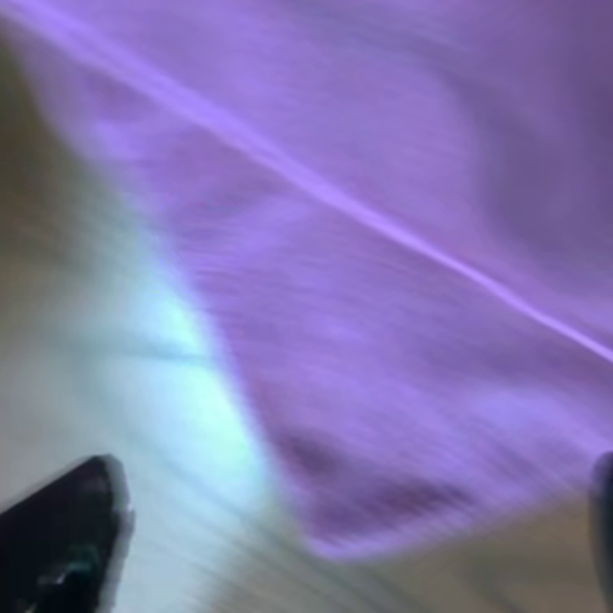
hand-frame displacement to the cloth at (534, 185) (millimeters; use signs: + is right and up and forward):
(59, 21, 116)
